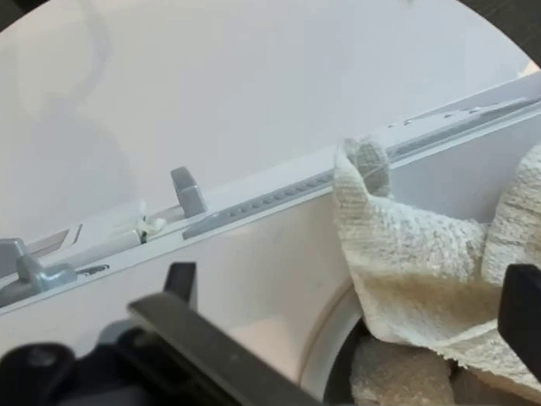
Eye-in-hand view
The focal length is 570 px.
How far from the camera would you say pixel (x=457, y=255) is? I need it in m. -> 0.202 m
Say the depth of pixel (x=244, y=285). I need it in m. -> 0.221 m
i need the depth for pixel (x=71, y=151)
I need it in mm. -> 623 mm
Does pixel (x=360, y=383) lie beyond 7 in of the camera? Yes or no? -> yes
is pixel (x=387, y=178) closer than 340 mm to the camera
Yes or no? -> yes
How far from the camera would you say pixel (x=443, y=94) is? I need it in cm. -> 70.4 cm
